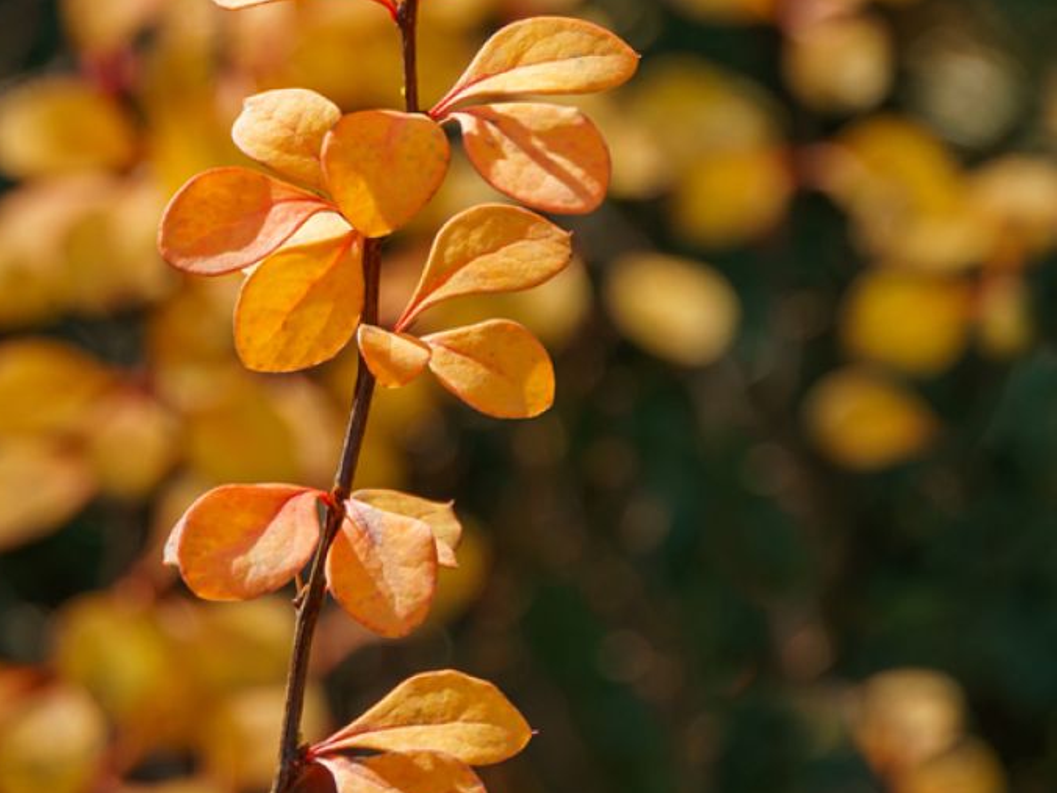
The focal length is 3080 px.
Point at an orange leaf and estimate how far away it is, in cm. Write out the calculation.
Pixel: (540, 63)
Endpoints: (430, 110), (630, 47)
Size in pixels = √((630 − 430)² + (110 − 47)²) = 210 px
Physical size ≈ 2.2 cm
Distance from the camera = focal length × physical size ÷ size in pixels = 3080 × 2.2 ÷ 210 = 32.3 cm
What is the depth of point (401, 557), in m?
0.326
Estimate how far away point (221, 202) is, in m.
0.329
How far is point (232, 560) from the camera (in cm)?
33.1
